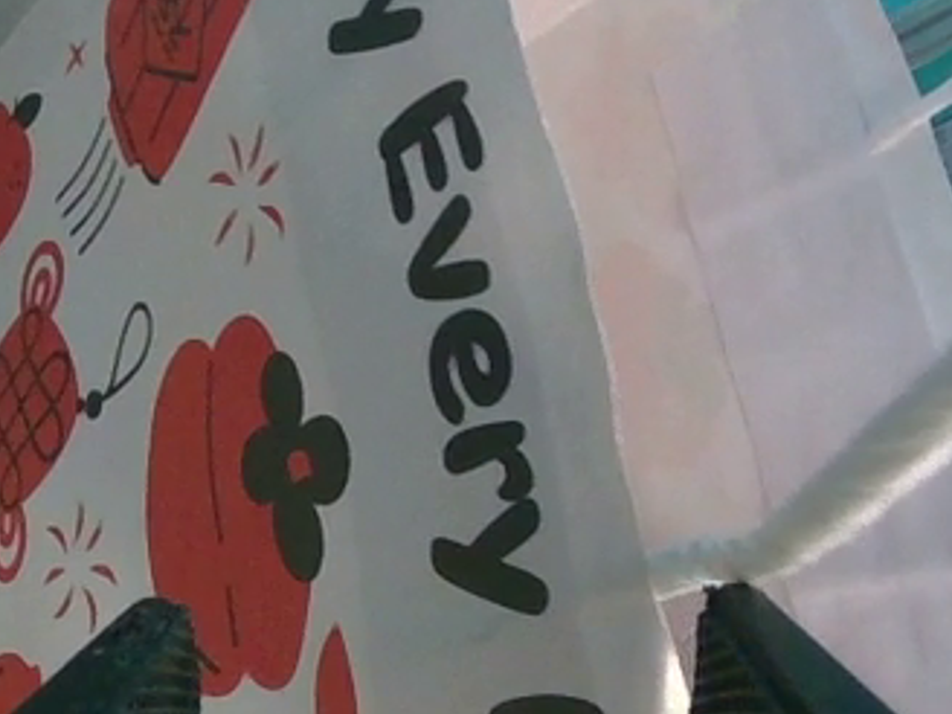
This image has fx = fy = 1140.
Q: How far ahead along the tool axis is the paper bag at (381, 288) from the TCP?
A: 5.5 centimeters.
